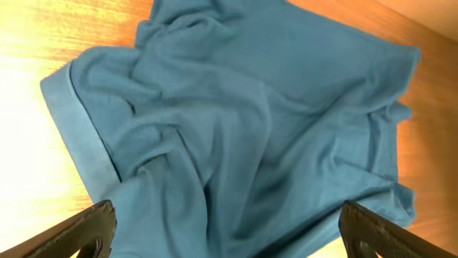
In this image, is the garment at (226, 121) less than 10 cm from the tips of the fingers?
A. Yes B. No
B
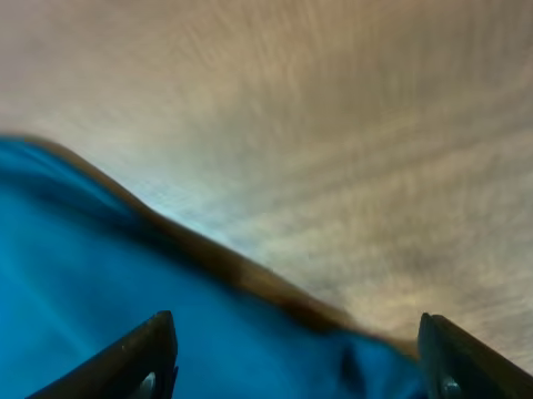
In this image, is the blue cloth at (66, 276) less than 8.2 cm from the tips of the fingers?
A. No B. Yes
A
